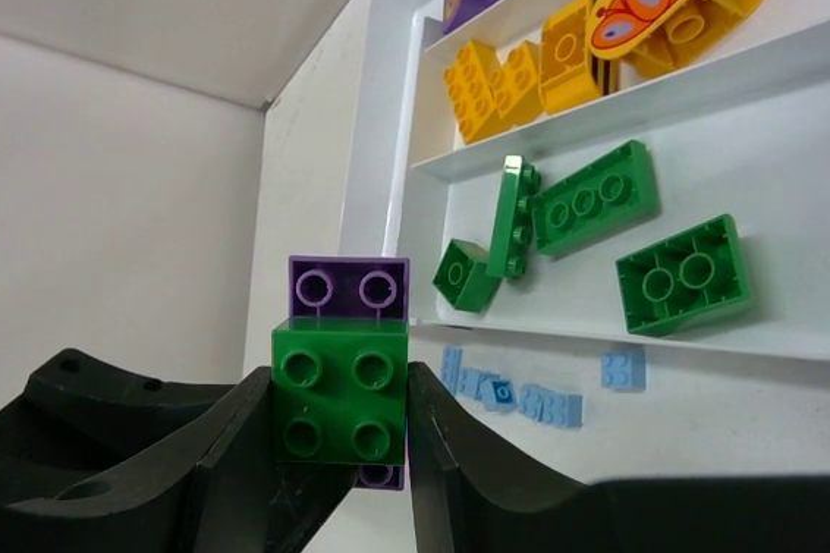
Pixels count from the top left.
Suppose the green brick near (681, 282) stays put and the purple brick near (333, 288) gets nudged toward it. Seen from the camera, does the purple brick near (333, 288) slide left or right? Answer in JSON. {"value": "right"}
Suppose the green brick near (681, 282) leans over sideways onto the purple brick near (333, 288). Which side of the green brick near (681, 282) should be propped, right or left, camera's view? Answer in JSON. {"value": "left"}
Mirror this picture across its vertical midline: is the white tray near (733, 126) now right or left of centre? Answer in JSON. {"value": "left"}
